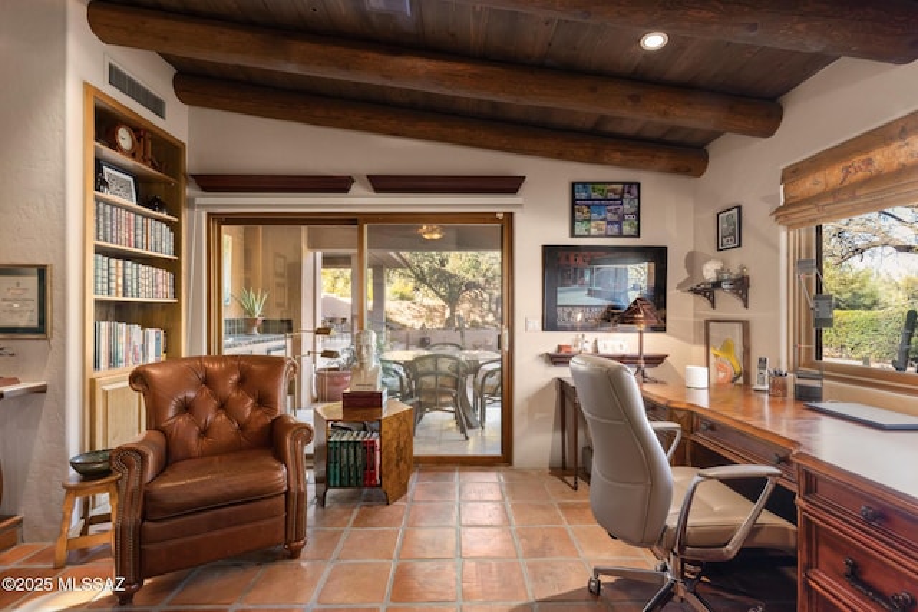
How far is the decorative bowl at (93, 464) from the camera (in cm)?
214.6
